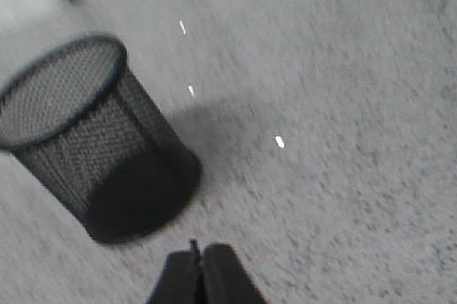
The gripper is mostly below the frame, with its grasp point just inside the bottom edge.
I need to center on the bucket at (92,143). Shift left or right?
That's left.

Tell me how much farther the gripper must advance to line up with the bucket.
Roughly 18.9 cm ahead of the tips.

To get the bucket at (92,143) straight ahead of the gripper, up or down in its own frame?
Go down.

